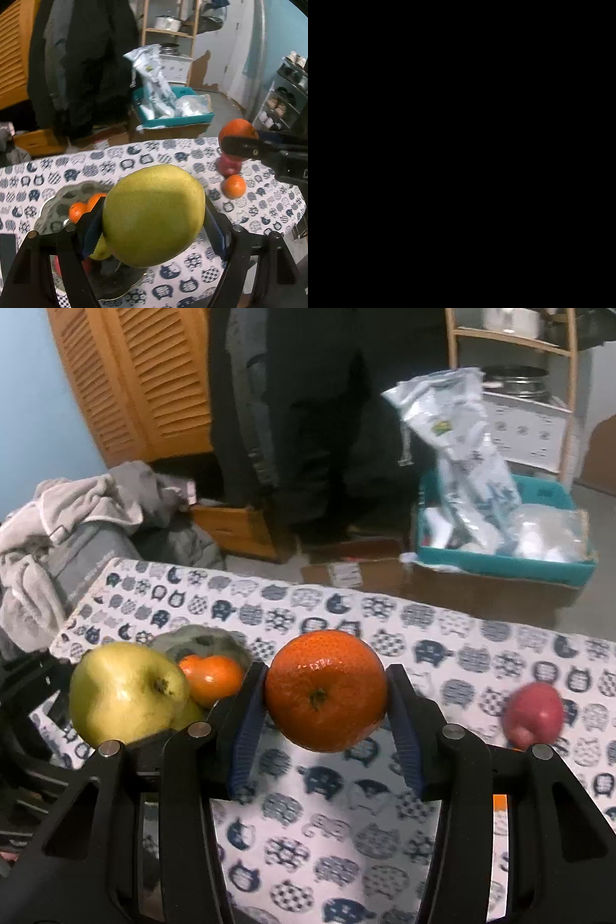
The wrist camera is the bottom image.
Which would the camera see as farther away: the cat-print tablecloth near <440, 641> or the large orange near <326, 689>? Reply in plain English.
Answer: Given the cat-print tablecloth near <440, 641> and the large orange near <326, 689>, the farther one from the lens is the cat-print tablecloth.
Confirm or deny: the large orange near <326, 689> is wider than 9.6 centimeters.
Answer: No
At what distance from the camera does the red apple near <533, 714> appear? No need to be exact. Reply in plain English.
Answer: The scene depth at the red apple near <533, 714> is 23 centimeters.
